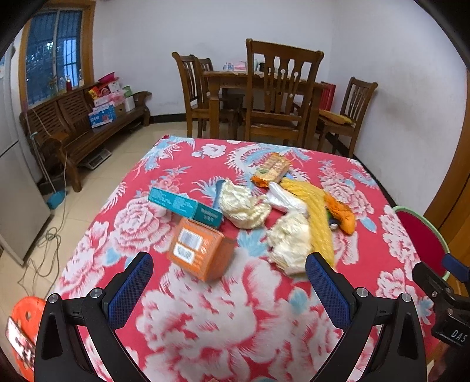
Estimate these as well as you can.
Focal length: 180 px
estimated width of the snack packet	0.043 m.
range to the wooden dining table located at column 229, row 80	0.986 m.
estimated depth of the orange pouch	0.228 m.
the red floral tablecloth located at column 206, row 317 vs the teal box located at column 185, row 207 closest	The red floral tablecloth.
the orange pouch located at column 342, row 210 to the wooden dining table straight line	1.109 m.
